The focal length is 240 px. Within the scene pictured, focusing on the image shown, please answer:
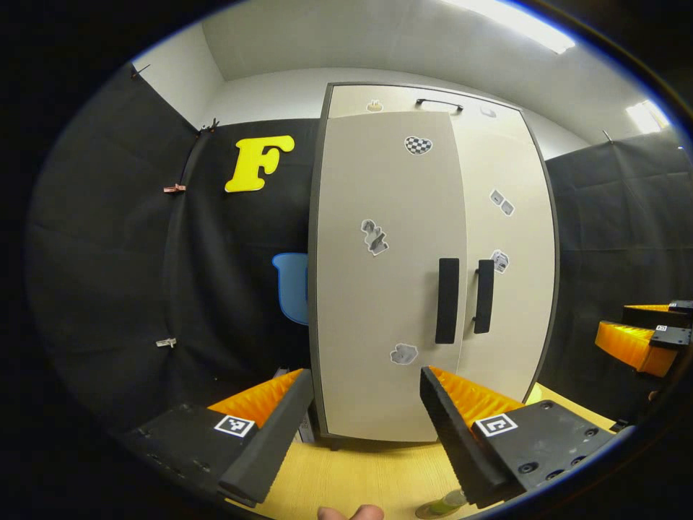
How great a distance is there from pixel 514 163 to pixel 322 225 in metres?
0.444

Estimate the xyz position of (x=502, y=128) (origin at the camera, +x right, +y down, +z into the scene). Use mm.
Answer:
(364, -367, 373)

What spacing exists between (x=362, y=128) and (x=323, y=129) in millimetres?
88

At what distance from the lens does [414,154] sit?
36.6cm

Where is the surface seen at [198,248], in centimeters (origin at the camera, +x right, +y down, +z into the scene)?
(-62.8, -5.9, 83.0)

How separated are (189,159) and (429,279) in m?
1.177

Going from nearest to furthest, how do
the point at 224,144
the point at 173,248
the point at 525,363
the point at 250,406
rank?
the point at 250,406 < the point at 525,363 < the point at 173,248 < the point at 224,144

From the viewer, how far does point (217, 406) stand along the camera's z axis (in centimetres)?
8.1

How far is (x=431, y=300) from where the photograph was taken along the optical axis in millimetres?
357

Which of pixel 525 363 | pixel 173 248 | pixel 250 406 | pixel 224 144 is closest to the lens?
pixel 250 406

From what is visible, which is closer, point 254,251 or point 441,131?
point 441,131

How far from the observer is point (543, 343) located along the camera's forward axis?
1.101ft

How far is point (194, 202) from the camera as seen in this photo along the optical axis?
0.830 meters

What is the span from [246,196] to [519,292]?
101.0 cm

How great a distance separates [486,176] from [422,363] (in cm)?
43.3

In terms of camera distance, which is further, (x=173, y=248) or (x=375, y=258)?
(x=173, y=248)

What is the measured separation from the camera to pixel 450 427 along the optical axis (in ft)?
0.227

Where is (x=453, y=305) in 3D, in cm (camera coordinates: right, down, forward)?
(16.8, 8.2, 32.8)

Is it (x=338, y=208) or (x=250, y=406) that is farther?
(x=338, y=208)

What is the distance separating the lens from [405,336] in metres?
0.367

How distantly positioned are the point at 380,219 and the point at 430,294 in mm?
165

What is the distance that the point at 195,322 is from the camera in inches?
31.56

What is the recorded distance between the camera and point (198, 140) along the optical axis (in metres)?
0.858
